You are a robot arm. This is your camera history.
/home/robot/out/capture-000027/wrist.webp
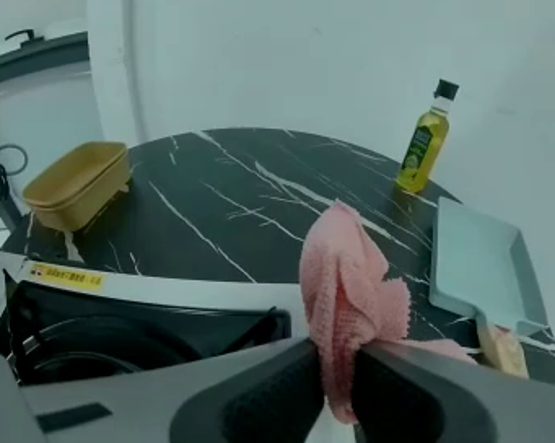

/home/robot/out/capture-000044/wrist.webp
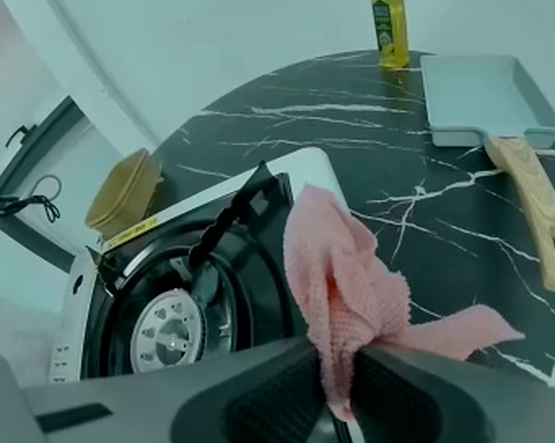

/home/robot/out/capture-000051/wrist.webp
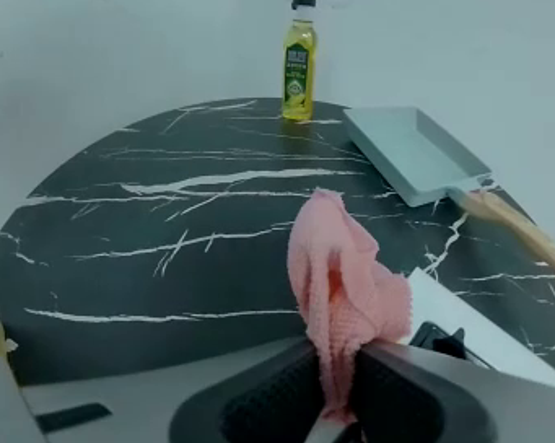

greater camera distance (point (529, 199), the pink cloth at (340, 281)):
Point (529, 199).
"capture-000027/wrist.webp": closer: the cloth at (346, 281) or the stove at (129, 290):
The cloth.
